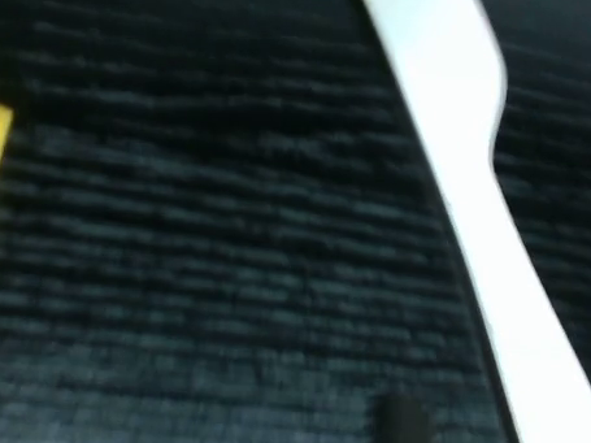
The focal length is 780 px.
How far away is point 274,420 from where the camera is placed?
0.186m

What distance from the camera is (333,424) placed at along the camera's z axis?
0.192m

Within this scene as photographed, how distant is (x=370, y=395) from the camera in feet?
0.631

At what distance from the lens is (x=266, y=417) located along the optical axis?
18.5cm

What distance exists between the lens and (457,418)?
0.204m
